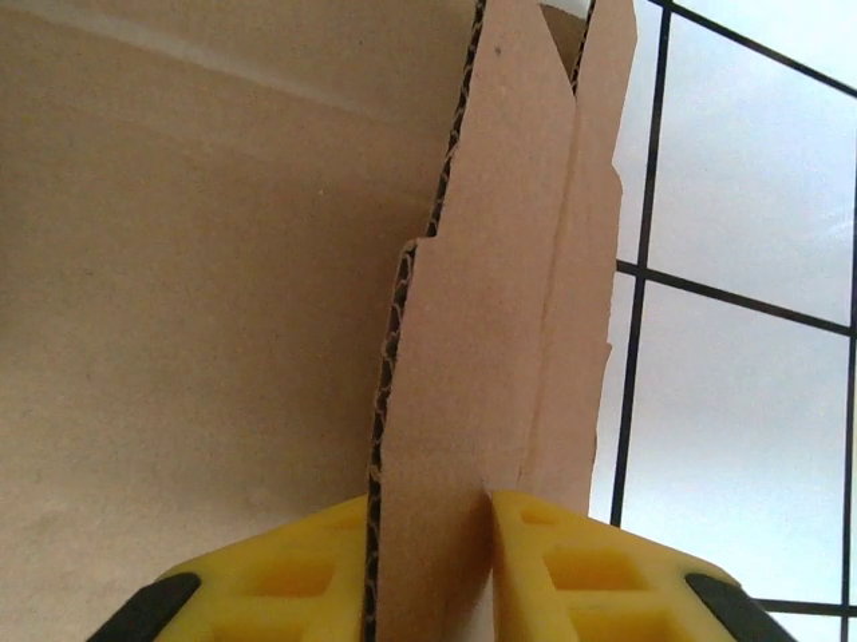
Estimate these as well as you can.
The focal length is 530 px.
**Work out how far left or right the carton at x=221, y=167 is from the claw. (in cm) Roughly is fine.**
5 cm left

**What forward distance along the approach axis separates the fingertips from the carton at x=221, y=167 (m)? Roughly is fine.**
around 0.07 m

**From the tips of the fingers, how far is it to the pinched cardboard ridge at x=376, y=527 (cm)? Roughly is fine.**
around 3 cm

